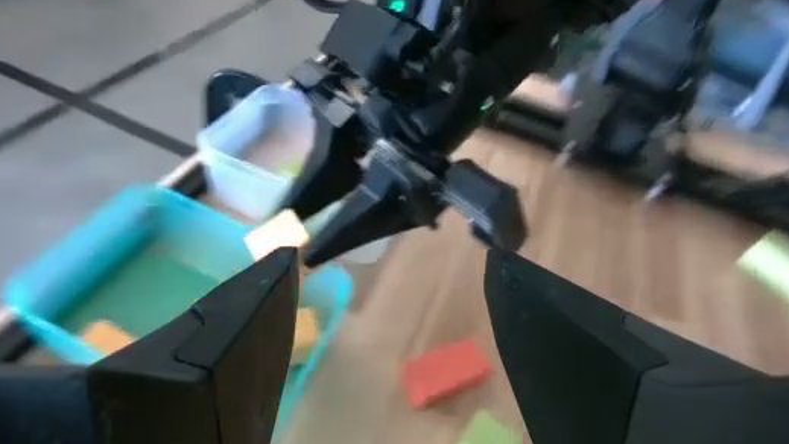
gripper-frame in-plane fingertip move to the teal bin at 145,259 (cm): 18 to the left, 14 down
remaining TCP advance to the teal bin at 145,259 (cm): 26
